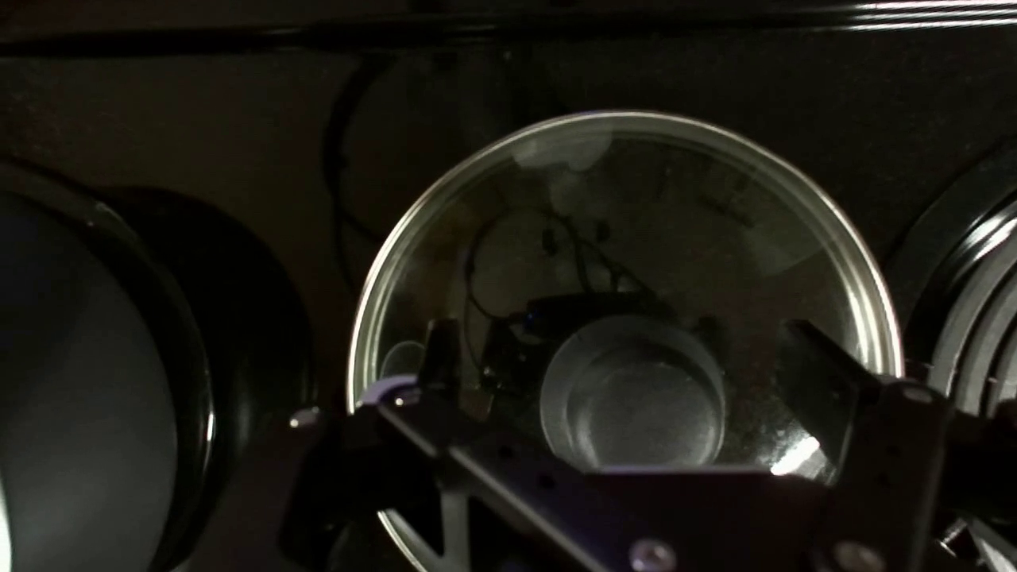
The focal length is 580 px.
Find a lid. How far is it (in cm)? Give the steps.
Position in the image: (623, 213)
Opposite edges: (394, 230), (901, 361)
Span in the image = √((901 − 394)² + (361 − 230)²) = 524 px
True span ≈ 18.0 cm
Depth = focal length × true span / span in the image = 580 × 18.0 / 524 = 19.9 cm
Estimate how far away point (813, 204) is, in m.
0.199
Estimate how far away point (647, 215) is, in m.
0.212
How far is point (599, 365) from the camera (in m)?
0.169
